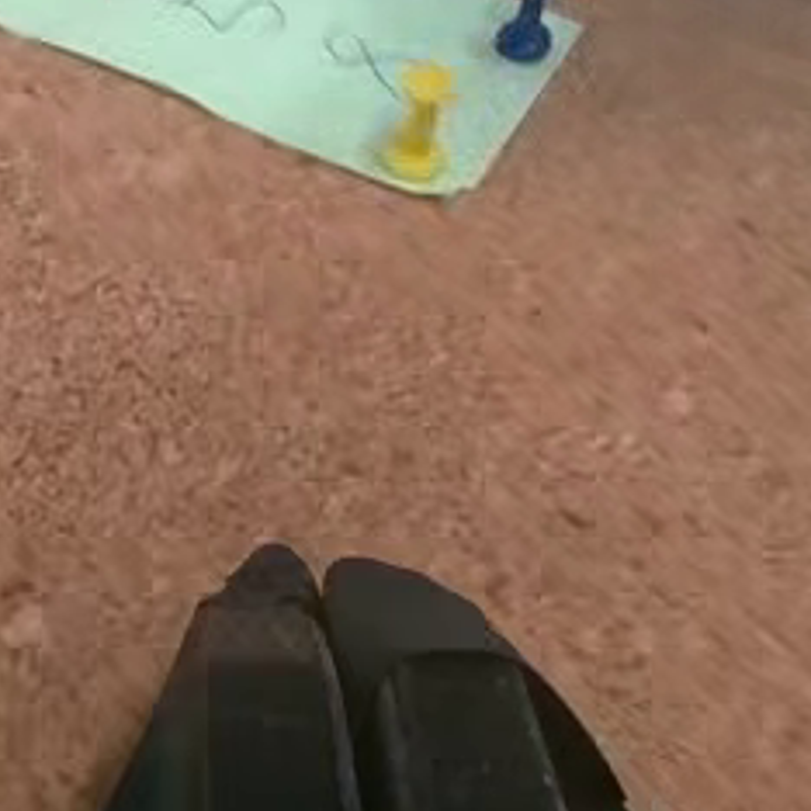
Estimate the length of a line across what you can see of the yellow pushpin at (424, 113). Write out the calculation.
Real size ≈ 1.3 cm
Edge pixels: (408, 176), (437, 66)
Apparent size = √((437 - 408)² + (176 - 66)²) = 114 px
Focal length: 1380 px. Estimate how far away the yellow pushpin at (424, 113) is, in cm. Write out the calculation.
Depth = focal length · real size / apparent size = 1380 · 1.3 / 114 = 15.7 cm
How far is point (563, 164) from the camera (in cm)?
17.1
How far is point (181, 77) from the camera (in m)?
0.171
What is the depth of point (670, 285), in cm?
15.8
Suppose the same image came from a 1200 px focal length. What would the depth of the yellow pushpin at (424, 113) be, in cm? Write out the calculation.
Depth = focal length · real size / apparent size = 1200 · 1.3 / 114 = 13.7 cm
